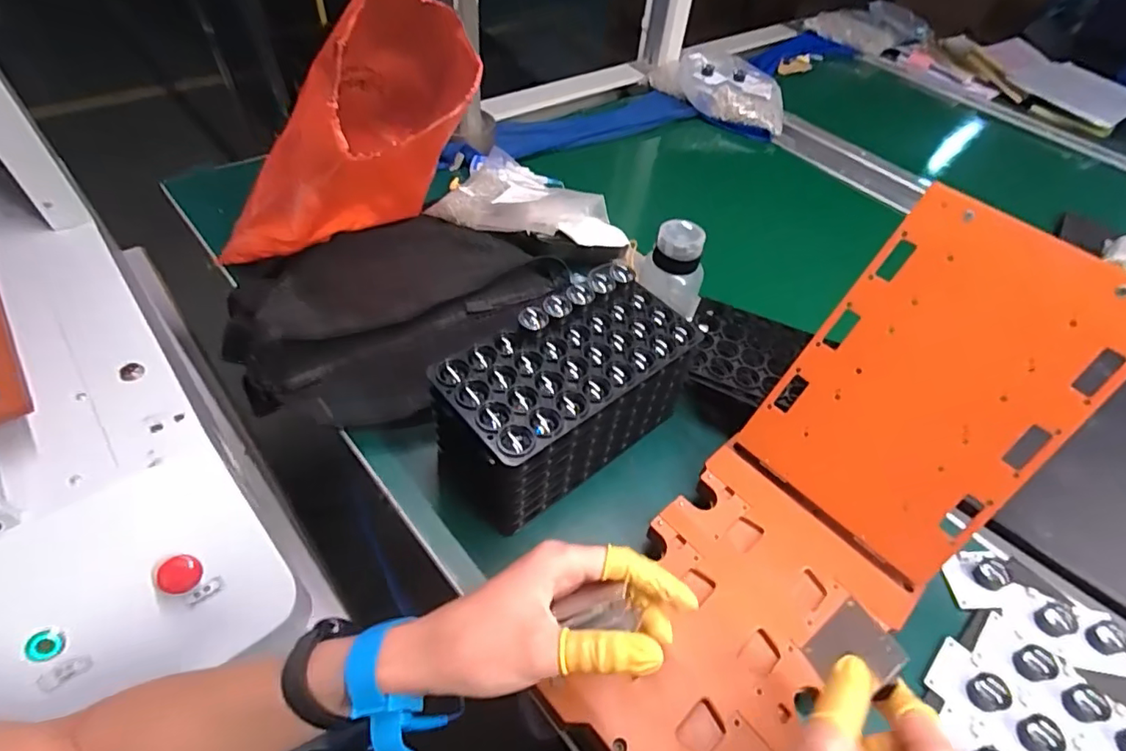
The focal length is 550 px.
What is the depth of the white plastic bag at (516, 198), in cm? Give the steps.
Opposite edges: (428, 208), (628, 239)
Physical size ≈ 24.3 cm
Apparent size = √((628 - 428)² + (239 - 208)²) = 202 px
Distance = focal length × physical size / apparent size = 550 × 24.3 / 202 = 66.2 cm
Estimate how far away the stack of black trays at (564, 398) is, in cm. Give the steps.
Opposite edges: (452, 492), (690, 317)
Physical size ≈ 23.7 cm
Apparent size = √((690 - 452)² + (492 - 317)²) = 295 px
Distance = focal length × physical size / apparent size = 550 × 23.7 / 295 = 44.2 cm
